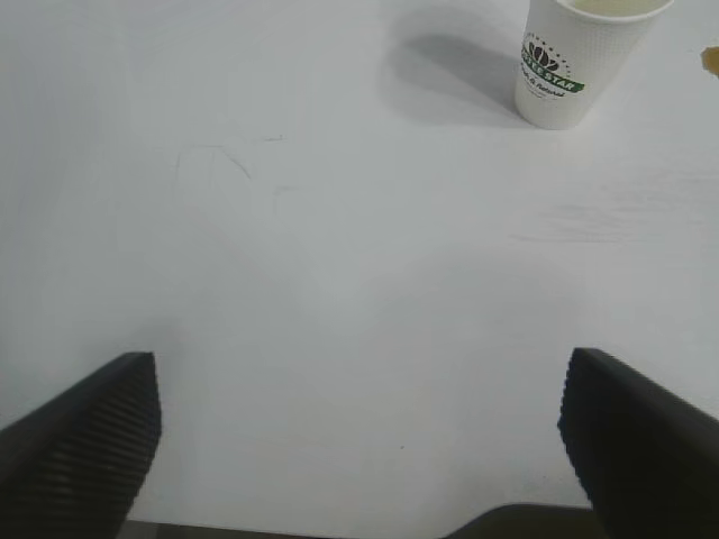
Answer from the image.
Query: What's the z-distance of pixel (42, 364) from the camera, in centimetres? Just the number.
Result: 35
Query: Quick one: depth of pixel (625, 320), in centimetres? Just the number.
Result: 36
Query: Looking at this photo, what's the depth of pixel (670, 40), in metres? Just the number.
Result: 0.44
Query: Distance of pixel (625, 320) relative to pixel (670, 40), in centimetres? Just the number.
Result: 23
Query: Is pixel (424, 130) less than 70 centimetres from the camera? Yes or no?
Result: Yes
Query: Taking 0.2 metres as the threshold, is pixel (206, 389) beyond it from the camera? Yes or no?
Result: Yes
